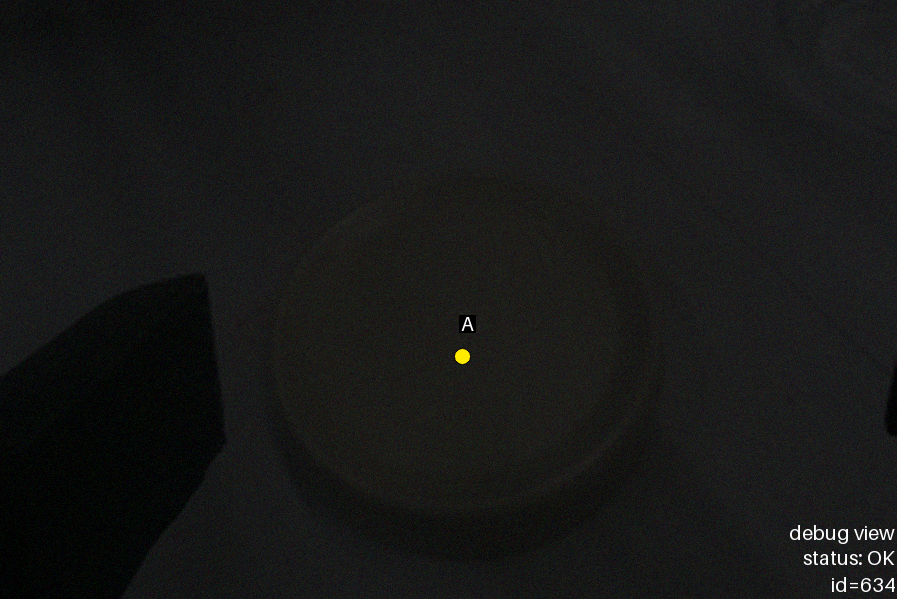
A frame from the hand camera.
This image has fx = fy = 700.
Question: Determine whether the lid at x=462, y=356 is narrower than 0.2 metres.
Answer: Yes

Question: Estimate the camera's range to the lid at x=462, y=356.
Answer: It's roughly 0.139 metres from the lens.

